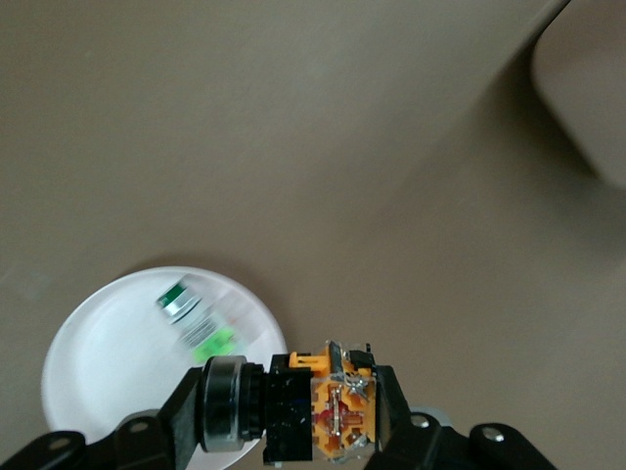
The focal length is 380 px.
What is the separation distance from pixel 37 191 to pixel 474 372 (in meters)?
0.43

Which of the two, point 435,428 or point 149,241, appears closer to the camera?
point 435,428

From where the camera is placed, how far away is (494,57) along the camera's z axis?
36.2 centimetres

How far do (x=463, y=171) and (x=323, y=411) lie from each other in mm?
298

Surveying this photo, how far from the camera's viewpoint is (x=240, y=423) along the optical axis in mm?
136

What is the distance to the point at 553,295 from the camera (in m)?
0.40

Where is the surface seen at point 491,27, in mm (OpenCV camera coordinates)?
(167, -201, 358)

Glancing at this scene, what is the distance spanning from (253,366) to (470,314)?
298 millimetres

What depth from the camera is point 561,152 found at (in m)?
0.39

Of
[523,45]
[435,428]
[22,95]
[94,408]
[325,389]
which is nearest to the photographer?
[435,428]

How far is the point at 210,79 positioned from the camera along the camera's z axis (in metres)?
0.31

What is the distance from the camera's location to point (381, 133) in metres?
0.34

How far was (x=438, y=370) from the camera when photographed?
1.251 ft

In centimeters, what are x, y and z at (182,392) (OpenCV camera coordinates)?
(-4.7, 5.4, 13.4)

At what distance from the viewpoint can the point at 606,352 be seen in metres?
0.43

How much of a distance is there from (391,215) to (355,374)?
233 millimetres

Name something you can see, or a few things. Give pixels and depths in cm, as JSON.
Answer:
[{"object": "orange switch", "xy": [333, 416], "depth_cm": 13.5}]

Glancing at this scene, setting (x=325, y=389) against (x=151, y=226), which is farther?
(x=151, y=226)
